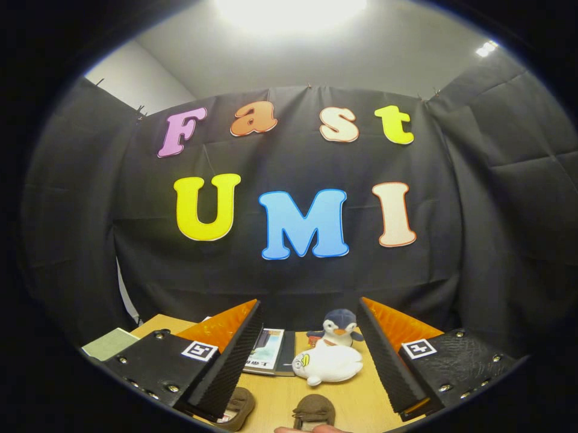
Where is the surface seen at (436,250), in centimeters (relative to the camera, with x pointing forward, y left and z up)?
(62.1, -60.7, -16.3)

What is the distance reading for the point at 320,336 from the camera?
0.465 metres

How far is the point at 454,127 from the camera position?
560 millimetres

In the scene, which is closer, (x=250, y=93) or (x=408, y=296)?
(x=408, y=296)

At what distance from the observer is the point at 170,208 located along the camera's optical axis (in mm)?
738

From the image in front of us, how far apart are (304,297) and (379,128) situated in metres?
0.885

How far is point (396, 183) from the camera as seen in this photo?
68.1 cm

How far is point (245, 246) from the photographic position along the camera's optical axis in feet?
2.373

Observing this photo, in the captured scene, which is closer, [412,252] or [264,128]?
[412,252]

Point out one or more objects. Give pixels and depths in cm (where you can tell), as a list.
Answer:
- white plush duck (329,365)
- book (265,358): 40.4 cm
- wooden table (353,403)
- blue-grey plush penguin (338,328): 42.9 cm

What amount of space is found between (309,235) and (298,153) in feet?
1.202

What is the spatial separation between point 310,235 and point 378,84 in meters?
1.044

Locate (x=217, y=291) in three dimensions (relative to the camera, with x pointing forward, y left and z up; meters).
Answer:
(0.716, 0.307, -0.357)

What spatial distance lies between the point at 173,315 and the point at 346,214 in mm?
972

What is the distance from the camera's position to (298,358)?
0.372 metres

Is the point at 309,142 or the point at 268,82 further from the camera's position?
the point at 268,82

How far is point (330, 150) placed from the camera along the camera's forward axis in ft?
2.367

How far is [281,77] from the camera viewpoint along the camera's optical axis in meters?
0.824
